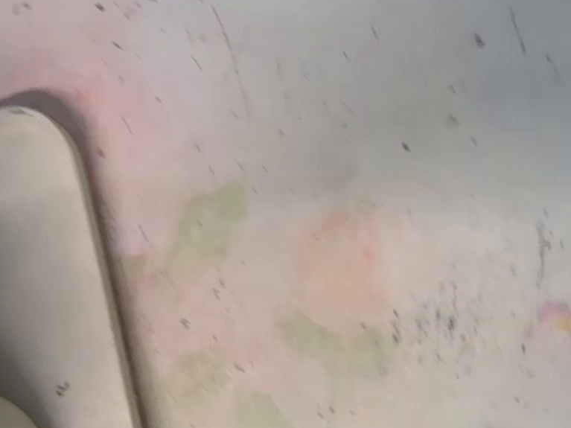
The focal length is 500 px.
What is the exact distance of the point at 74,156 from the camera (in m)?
0.240

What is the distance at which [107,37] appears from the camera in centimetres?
24.8

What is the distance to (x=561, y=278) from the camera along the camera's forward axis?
0.653 ft

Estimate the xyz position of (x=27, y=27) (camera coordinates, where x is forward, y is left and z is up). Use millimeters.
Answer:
(258, 130, 88)

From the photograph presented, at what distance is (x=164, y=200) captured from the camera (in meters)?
0.238

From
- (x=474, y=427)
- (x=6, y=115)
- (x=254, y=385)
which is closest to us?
(x=474, y=427)

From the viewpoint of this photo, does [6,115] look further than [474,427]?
Yes

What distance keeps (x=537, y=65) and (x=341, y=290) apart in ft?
0.383

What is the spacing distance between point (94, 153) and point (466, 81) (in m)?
0.174

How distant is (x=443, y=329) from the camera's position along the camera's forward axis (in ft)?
0.682

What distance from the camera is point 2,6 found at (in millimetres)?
262

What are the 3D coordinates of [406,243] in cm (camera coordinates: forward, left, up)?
(21.3, -5.1, -1.2)

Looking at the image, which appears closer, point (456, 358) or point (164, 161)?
point (456, 358)

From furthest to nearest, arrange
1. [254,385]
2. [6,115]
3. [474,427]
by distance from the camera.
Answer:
[6,115] > [254,385] > [474,427]

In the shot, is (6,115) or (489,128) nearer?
(489,128)

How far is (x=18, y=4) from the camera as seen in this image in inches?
10.24

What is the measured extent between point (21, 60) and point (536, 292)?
262 millimetres

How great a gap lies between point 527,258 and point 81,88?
0.709ft

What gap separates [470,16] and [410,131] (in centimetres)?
5.0

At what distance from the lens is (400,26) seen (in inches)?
8.55

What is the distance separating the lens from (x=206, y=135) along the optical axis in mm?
235

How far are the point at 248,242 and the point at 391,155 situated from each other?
7.3 cm

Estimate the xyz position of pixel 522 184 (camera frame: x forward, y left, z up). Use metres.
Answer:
(0.204, -0.096, 0.011)
